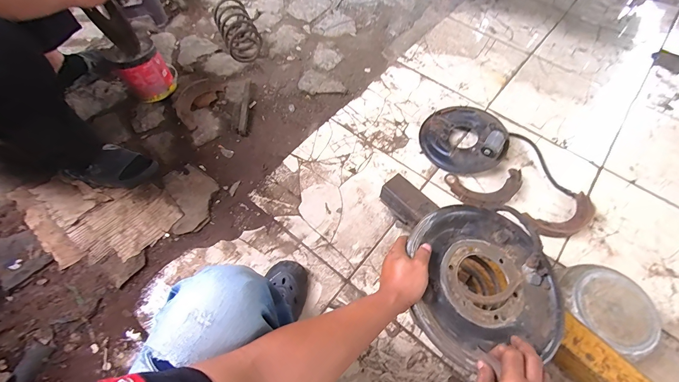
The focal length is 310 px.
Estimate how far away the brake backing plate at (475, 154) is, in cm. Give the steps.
Edges: (419, 140), (509, 140)
True size across the view ≈ 29.8 cm
Apparent size = 509 - 419 = 90 px
Depth = focal length × true size / apparent size = 310 × 29.8 / 90 = 102.6 cm
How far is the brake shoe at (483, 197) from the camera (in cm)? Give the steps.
Edges: (444, 180), (521, 174)
True size across the view ≈ 23.8 cm
Apparent size = √((521 - 444)² + (180 - 174)²) = 77 px
Depth = focal length × true size / apparent size = 310 × 23.8 / 77 = 95.8 cm
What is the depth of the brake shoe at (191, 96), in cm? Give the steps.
Edges: (219, 82), (186, 128)
True size across the view ≈ 19.8 cm
Apparent size = √((219 - 186)² + (128 - 82)²) = 57 px
Depth = focal length × true size / apparent size = 310 × 19.8 / 57 = 107.7 cm
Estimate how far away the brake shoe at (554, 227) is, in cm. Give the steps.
Edges: (533, 228), (595, 207)
True size across the view ≈ 19.0 cm
Apparent size = √((595 - 533)² + (228 - 207)²) = 65 px
Depth = focal length × true size / apparent size = 310 × 19.0 / 65 = 90.6 cm
